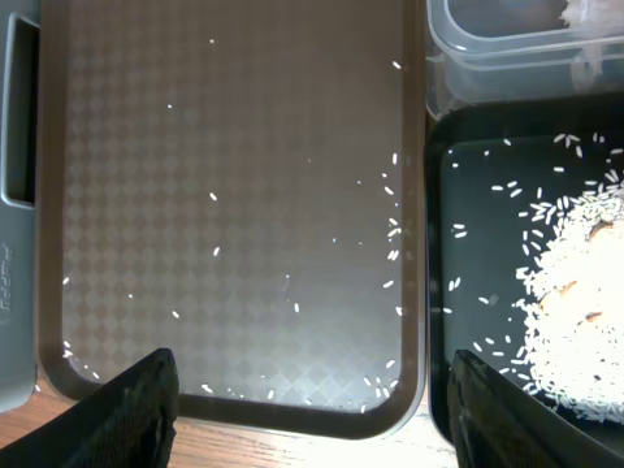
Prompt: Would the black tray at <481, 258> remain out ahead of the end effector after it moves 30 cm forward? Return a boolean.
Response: false

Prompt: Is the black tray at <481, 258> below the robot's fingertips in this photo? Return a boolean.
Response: false

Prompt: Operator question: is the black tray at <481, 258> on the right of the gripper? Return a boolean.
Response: true

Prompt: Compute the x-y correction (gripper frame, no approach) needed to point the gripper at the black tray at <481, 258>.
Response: right by 10.5 cm, then down by 5.1 cm

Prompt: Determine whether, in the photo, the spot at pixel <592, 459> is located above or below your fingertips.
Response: below

